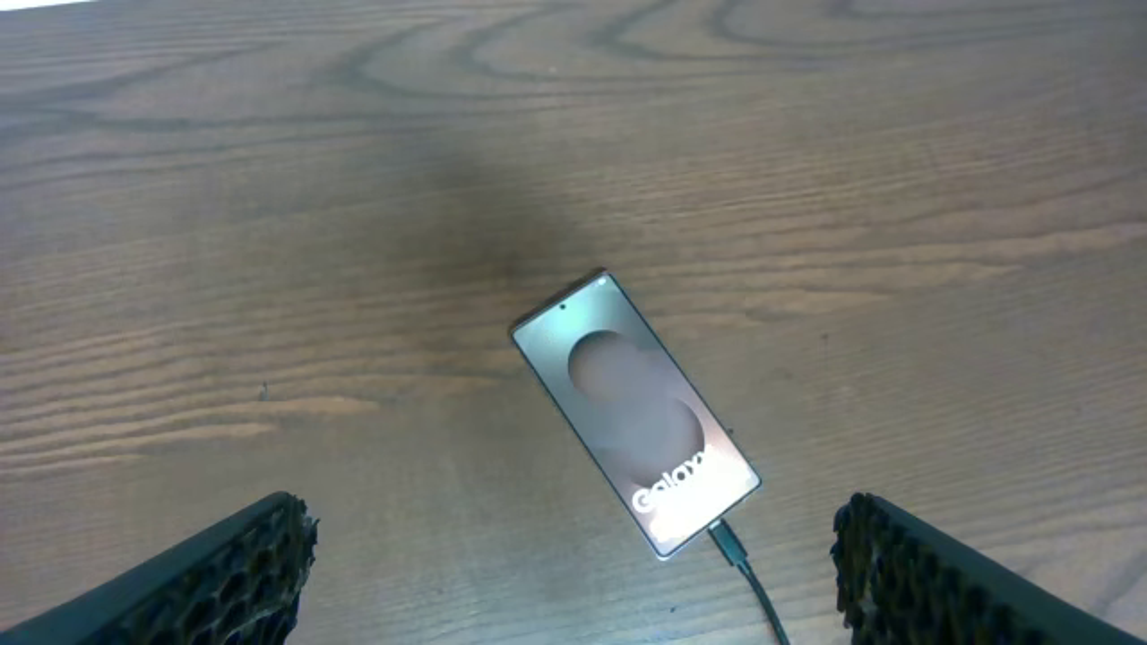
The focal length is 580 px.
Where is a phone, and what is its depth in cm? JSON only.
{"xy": [674, 466], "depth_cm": 34.4}
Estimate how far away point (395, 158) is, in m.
0.406
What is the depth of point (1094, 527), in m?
0.355
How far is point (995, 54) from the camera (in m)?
0.468
